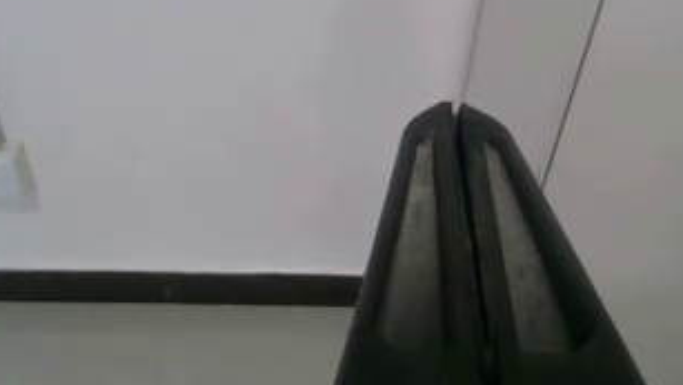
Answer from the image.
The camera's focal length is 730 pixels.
distance from camera to the point at x=256, y=58? A rough figure will do. Write numbers in words. Answer: Fifty-eight centimetres.
What's the distance from my viewpoint to the point at x=276, y=25? A rough figure will do. Write numbers in words. Answer: Fifty-six centimetres.
Length of the straight line joining the point at x=167, y=285 and the point at x=143, y=199? A rough figure will do. Write numbers in words. Answer: Twelve centimetres.
Find the depth of the point at x=210, y=79. A rough figure will do. Write numbers in words. Answer: Sixty centimetres.
Which of these is closer to the viewer: the point at x=167, y=285 or the point at x=76, y=145? Answer: The point at x=76, y=145.
Less than 40 centimetres between the lens and the point at x=143, y=199? Answer: No.
What's the distance to the point at x=365, y=174 from the camera position? A rough figure will do. Write numbers in words. Answer: Sixty-seven centimetres.
Roughly how far is the point at x=210, y=79 from the point at x=76, y=145 in the actual scene? A rough figure will do. Write numbers in words. Answer: Fourteen centimetres.
